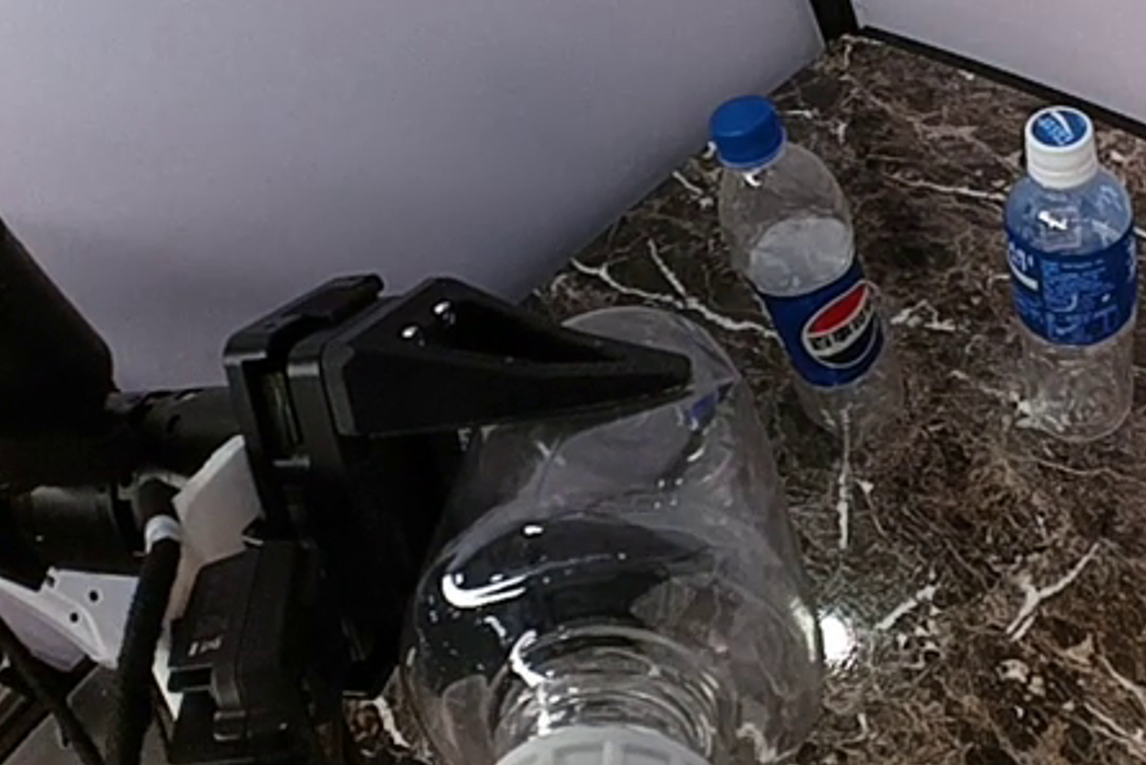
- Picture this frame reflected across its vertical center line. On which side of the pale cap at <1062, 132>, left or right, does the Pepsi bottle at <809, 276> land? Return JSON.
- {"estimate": "right"}
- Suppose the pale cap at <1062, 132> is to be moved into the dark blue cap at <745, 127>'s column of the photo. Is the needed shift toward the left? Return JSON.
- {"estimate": "yes"}
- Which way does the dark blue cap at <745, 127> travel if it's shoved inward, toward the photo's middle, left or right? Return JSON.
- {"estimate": "left"}
